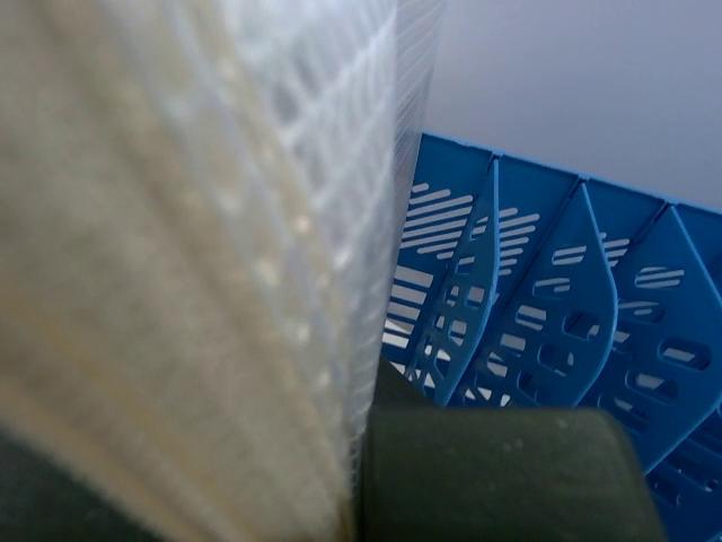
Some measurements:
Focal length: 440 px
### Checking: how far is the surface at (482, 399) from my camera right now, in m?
The surface at (482, 399) sits about 0.301 meters away.

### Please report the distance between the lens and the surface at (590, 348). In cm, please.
The surface at (590, 348) sits about 20.0 centimeters away.

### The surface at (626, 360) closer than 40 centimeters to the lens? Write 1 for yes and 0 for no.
1

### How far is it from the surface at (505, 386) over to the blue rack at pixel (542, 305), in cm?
Close to 5.5 centimeters.

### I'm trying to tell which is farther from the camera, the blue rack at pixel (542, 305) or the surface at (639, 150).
The more distant is the surface at (639, 150).

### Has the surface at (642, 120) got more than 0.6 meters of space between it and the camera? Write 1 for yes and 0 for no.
0

